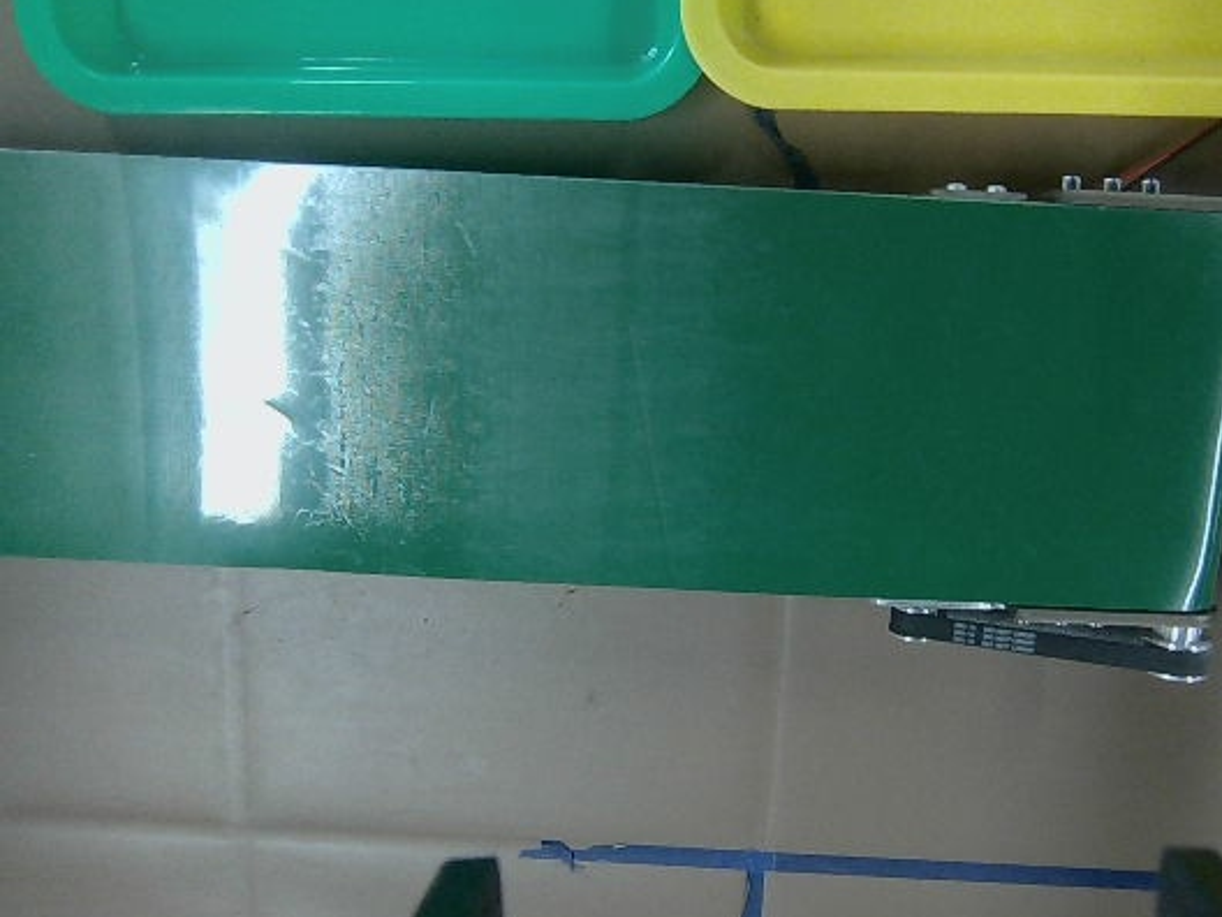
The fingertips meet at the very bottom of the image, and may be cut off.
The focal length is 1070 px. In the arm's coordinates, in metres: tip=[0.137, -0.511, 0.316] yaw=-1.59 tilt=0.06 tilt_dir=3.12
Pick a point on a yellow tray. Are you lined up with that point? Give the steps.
Yellow tray: at (1031, 24)
Spot straight below the gripper: (779, 542)
Offset right in the image ≈ 0.105 m
Offset up in the image ≈ 0.197 m
Image right, in the arm's axes = (cos(yaw), sin(yaw)) = (cos(-1.59), sin(-1.59)) = (-0.019, -1.000)
Image up, in the arm's axes = (-sin(yaw), cos(yaw)) = (1.000, -0.019)
Move = offset right · image right + offset up · image up = 0.105 · (-0.019, -1.000) + 0.197 · (1.000, -0.019) = (0.195, -0.109) m
Target = tip + move = (0.137, -0.511) + (0.195, -0.109) = (0.332, -0.620) m
Distance to move = √(0.195² + (-0.109)²) = 0.223 m
Lined up (within 0.02 m)? 0.223 ≥ 0.02, so no
